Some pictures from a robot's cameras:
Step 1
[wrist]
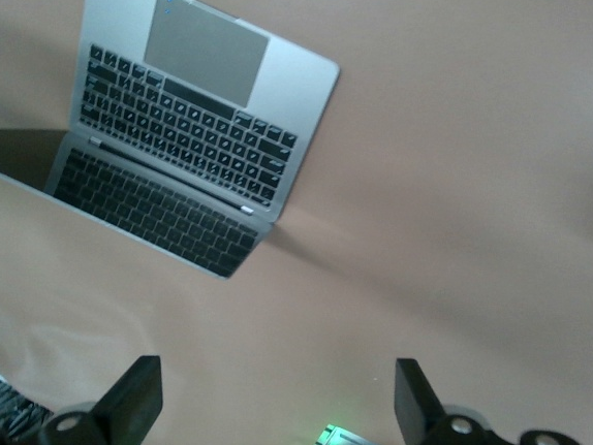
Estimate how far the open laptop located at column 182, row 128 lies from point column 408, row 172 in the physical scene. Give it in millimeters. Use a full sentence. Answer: Going straight from point column 408, row 172 to the open laptop located at column 182, row 128 covers 283 millimeters.
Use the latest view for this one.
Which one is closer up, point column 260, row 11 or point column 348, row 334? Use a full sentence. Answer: Looking at point column 260, row 11 and point column 348, row 334, the camera sits closer to point column 260, row 11.
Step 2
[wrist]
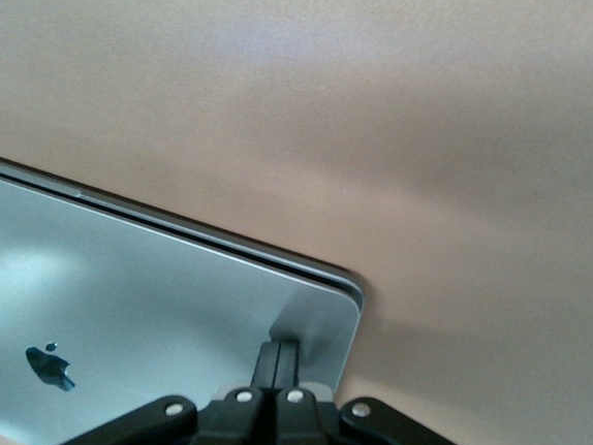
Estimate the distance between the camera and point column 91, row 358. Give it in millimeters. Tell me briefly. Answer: Point column 91, row 358 sits 210 millimeters from the camera.
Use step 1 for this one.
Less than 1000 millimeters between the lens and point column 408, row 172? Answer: Yep
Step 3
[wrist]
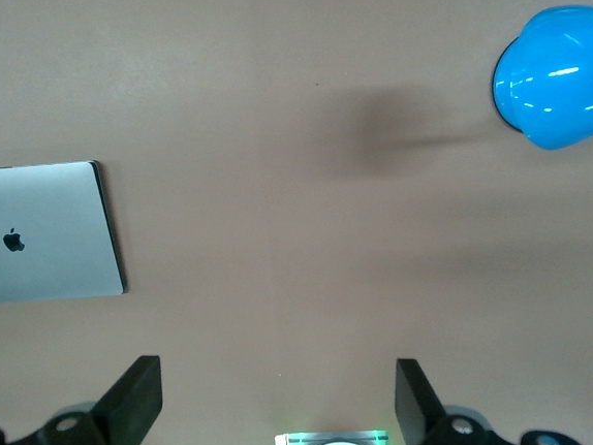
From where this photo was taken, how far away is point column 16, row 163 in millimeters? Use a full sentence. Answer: From the lens, point column 16, row 163 is about 598 millimeters away.
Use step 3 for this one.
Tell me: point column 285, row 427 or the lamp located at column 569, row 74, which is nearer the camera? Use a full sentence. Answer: Of the lamp located at column 569, row 74 and point column 285, row 427, the one nearer the lens is the lamp located at column 569, row 74.
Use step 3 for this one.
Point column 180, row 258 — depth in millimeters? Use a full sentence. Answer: The camera's distance to point column 180, row 258 comes out to 625 millimeters.
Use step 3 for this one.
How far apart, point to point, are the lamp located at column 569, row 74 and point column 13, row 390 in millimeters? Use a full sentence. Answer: The lamp located at column 569, row 74 and point column 13, row 390 are 900 millimeters apart.
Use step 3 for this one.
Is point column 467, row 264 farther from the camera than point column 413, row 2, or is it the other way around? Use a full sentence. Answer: From the camera's viewpoint, the farther of point column 467, row 264 and point column 413, row 2 is point column 467, row 264.
